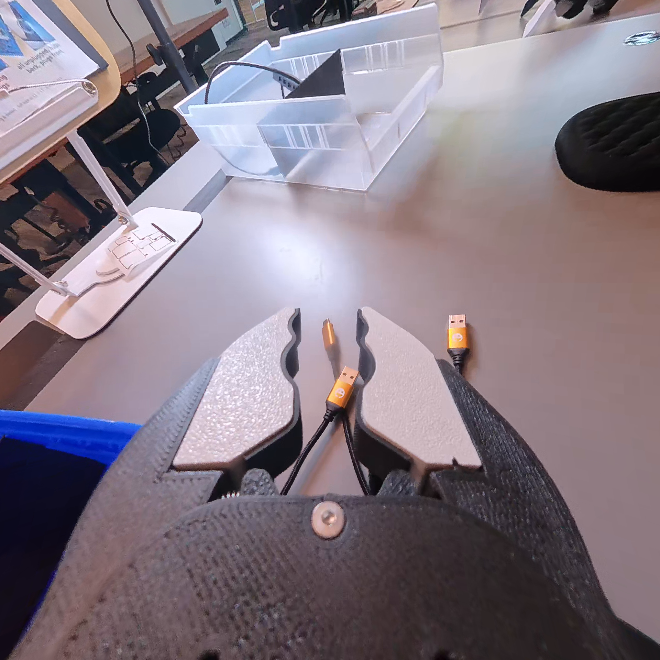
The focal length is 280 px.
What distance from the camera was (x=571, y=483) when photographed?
151 millimetres

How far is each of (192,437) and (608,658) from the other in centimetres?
8.1

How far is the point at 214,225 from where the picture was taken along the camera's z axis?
38.7 cm

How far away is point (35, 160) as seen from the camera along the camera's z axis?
43.86 inches

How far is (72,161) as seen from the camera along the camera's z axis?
4.991 ft

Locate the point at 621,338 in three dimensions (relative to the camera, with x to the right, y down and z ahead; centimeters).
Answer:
(19.1, 0.6, 18.1)

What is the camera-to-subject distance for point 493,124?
1.121 feet

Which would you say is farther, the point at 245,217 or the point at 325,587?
the point at 245,217

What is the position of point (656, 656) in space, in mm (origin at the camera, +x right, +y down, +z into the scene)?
(125, 125, 106)

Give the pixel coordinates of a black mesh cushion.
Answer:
(614, 143)

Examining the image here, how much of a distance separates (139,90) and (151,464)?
7.347ft

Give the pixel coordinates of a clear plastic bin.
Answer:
[321,118]

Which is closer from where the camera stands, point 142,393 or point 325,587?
point 325,587

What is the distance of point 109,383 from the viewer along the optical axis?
0.914 ft

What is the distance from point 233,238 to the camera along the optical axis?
35.9 cm

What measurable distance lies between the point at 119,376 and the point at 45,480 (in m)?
0.11

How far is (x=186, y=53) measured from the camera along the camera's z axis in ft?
5.20

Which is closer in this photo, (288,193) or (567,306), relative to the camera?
(567,306)

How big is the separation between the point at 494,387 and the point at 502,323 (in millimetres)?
52
